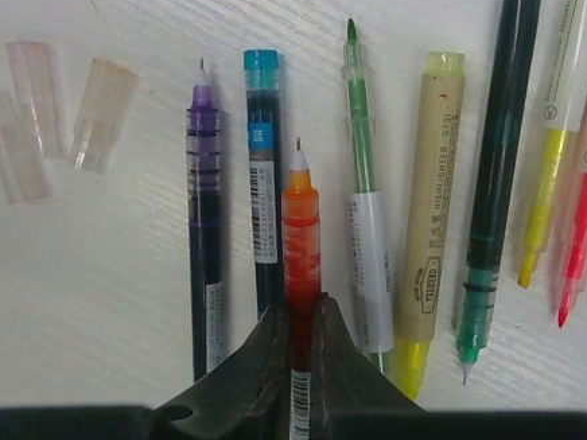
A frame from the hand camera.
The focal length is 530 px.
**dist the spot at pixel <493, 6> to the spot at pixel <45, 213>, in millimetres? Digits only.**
144

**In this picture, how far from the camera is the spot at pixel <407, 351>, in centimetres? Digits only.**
15.4

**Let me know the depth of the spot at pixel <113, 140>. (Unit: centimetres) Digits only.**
16.1

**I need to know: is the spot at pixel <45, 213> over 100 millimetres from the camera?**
yes

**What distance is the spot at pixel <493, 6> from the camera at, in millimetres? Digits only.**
135

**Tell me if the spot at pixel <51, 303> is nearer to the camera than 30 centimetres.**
yes

